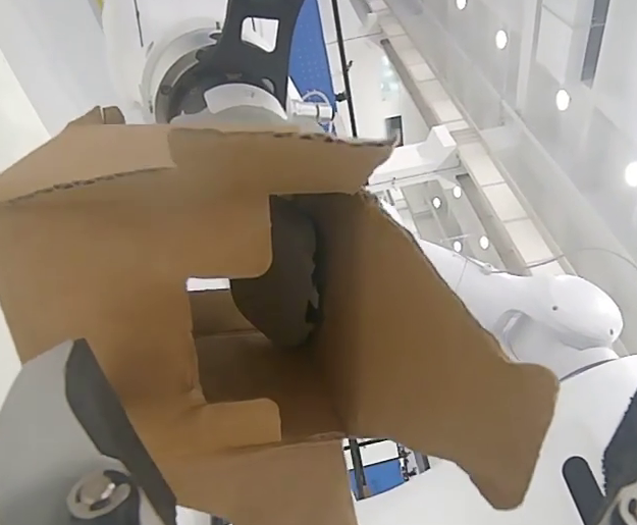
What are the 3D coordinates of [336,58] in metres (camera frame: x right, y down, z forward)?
(0.120, -1.219, 3.194)

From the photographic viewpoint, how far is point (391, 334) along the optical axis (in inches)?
4.86

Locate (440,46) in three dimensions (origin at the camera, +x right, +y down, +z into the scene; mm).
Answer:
(1672, -2921, 7010)

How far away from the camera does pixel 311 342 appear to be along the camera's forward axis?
183mm

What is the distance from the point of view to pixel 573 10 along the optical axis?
15.767ft

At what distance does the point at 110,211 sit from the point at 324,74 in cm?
309.4

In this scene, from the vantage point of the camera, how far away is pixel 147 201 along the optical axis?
0.109 metres

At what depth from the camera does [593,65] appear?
4850 mm

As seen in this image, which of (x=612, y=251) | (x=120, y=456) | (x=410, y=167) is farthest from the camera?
(x=410, y=167)

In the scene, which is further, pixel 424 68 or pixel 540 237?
pixel 424 68

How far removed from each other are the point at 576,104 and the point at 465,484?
551.9 cm

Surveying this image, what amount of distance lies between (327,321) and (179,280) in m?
0.061

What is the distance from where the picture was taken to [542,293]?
0.547m

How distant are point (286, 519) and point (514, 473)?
0.079 meters

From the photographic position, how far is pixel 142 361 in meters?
0.124

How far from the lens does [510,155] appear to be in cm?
613.5

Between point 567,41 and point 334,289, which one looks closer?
point 334,289

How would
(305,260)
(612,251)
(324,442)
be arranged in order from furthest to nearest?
(612,251) → (305,260) → (324,442)

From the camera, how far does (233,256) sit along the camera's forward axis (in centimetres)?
11.7

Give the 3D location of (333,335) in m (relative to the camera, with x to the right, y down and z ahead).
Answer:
(0.005, 0.024, 0.160)

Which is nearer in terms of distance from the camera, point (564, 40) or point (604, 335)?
point (604, 335)

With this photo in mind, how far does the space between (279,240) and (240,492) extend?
3.23 inches

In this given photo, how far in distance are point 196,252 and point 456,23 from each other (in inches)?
295.85
